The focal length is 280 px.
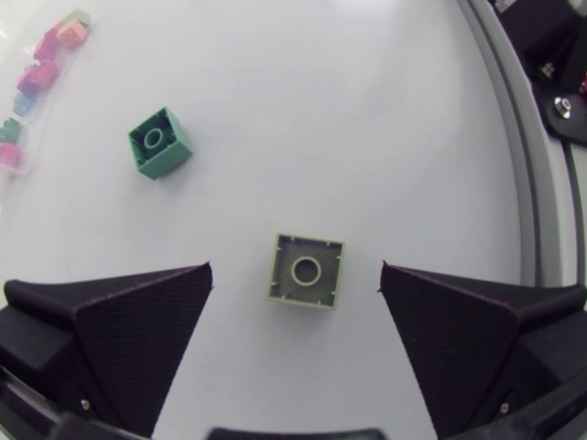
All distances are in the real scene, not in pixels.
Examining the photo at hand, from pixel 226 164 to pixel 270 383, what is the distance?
0.129 m

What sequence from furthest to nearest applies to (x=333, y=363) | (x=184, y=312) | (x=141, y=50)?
1. (x=141, y=50)
2. (x=333, y=363)
3. (x=184, y=312)

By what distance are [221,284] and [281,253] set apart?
0.045 m

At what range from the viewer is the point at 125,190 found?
6.56 inches

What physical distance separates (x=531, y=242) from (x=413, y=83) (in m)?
0.129

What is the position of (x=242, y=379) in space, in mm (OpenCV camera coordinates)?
(-28, 90, 136)

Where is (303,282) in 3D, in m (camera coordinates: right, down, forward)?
(0.005, 0.029, 0.123)

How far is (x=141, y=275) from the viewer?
0.071 m

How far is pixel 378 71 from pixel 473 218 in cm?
11.4

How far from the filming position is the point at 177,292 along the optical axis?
78 mm

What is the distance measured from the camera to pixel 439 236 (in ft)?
0.455

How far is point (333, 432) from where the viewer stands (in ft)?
0.405

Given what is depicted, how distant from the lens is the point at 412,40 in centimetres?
16.6

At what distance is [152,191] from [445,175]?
0.600 ft

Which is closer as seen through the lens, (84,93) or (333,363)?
(333,363)

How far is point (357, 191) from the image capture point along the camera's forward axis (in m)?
0.149

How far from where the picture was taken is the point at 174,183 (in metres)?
0.162

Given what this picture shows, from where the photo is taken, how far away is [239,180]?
158mm

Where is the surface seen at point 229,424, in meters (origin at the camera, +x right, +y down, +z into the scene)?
(-0.038, 0.124, 0.130)

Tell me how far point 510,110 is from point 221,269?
212 millimetres

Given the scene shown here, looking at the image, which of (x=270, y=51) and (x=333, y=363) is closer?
(x=333, y=363)

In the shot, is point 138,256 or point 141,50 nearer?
point 138,256

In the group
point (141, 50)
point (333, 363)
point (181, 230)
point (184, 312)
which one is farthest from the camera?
point (141, 50)
